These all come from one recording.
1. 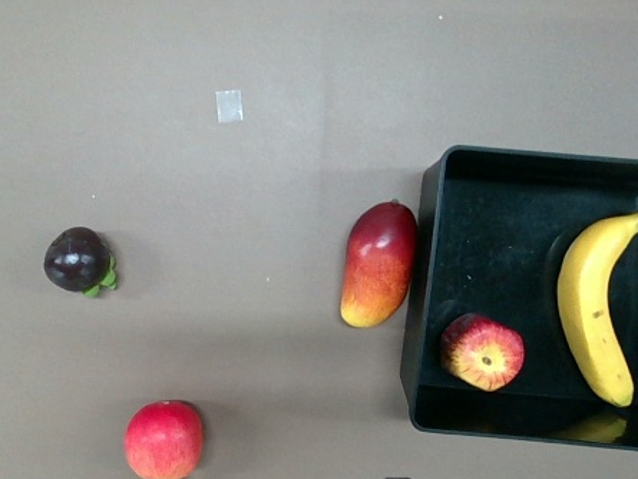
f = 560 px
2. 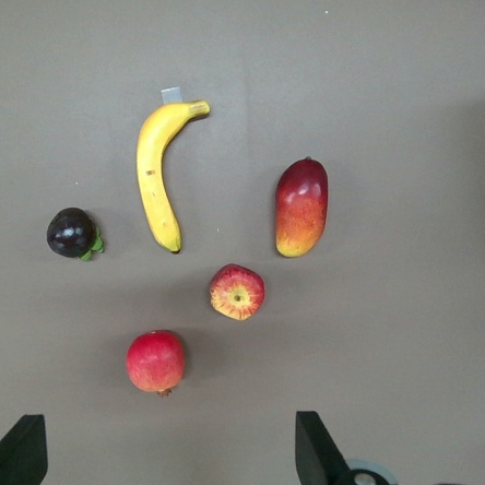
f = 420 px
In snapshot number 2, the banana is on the left.
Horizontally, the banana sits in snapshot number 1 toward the right.
